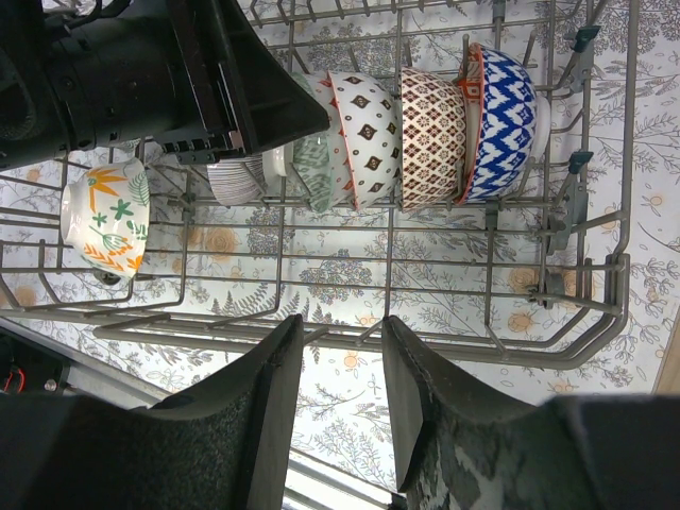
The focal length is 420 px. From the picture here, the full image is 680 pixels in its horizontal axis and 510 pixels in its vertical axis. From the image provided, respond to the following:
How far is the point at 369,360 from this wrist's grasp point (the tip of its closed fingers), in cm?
28.4

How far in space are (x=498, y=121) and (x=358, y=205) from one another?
11.9cm

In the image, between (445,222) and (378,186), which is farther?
(445,222)

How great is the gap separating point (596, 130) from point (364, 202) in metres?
0.231

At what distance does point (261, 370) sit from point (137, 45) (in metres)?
0.182

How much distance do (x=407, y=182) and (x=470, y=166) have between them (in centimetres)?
4.5

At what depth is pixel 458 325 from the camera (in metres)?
0.400

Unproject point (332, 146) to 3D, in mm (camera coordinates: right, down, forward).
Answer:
(-9, -84, 306)

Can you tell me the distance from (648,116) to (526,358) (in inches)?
11.04

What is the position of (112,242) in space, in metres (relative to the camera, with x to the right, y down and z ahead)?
(-0.206, -0.015, 0.368)

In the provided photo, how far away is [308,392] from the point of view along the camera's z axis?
43.4 cm

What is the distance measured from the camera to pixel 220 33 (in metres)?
0.206

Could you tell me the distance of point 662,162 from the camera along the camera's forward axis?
14.29 inches

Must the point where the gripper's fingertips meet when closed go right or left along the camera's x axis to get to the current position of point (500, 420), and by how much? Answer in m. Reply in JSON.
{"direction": "right", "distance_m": 0.017}

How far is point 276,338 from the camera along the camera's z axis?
10.8cm

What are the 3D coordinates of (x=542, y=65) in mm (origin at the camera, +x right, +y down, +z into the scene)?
(188, -184, 390)

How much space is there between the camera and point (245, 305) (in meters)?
0.454

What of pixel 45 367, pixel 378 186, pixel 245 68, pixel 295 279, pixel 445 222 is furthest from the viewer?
pixel 45 367

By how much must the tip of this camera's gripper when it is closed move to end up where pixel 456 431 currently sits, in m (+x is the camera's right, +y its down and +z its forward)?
(0.014, 0.001, -0.101)

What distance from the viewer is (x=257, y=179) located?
14.36 inches

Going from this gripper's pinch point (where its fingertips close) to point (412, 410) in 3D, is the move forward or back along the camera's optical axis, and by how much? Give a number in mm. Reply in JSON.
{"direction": "back", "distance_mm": 70}

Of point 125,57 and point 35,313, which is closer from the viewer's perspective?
point 125,57

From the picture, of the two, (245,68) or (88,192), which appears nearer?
(245,68)

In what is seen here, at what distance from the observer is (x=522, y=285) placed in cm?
38.7

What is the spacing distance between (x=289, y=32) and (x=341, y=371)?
14.47 inches

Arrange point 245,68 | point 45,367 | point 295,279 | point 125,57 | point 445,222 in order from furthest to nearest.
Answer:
point 45,367 > point 295,279 > point 445,222 > point 245,68 > point 125,57

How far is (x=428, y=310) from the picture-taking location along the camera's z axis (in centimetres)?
40.7
